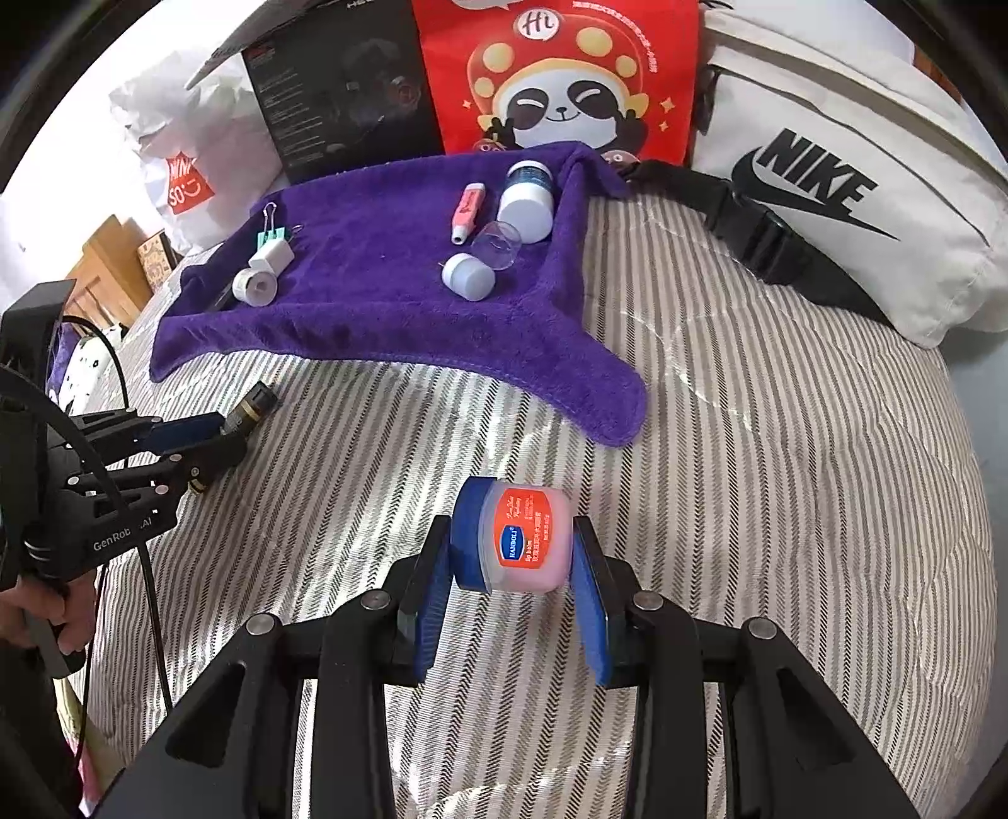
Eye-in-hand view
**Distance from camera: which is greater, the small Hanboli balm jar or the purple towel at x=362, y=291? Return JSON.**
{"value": "purple towel"}

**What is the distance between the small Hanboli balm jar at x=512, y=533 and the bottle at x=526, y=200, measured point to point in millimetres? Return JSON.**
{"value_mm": 198}

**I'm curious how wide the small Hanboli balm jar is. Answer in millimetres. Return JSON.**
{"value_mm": 35}

